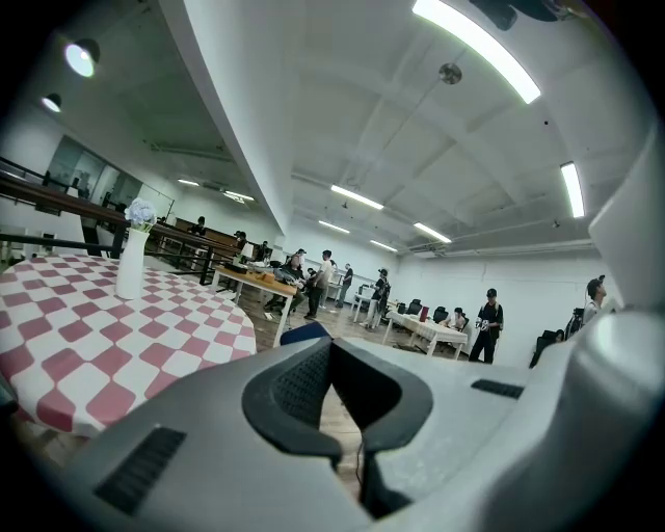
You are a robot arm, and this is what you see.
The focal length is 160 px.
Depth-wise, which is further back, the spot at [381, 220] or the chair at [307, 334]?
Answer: spot at [381, 220]
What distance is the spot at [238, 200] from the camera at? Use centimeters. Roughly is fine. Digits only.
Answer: 514
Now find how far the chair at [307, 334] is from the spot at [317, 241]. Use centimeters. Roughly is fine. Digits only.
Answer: 522
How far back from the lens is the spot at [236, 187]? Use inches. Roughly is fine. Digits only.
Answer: 203
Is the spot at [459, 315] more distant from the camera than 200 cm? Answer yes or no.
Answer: yes
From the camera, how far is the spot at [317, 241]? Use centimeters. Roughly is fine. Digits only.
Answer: 579
